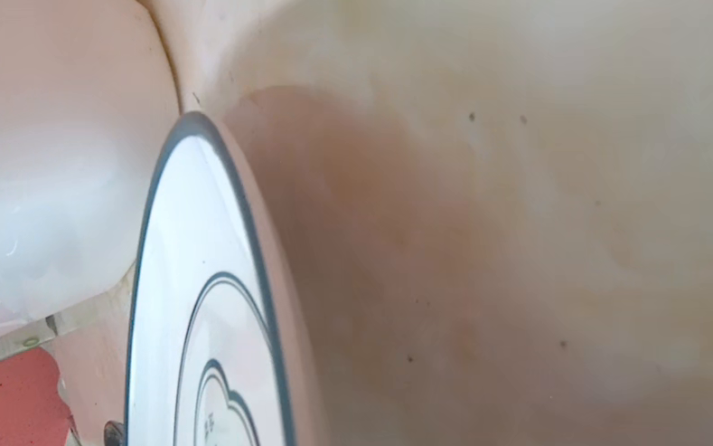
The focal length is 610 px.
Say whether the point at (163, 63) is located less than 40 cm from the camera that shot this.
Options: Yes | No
Yes
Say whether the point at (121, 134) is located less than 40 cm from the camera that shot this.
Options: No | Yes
Yes
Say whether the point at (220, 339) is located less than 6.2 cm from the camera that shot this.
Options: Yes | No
No
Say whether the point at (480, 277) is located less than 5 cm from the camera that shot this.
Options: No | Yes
No
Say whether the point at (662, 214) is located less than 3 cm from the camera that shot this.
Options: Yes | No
No
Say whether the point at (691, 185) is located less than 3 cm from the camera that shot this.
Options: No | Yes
No
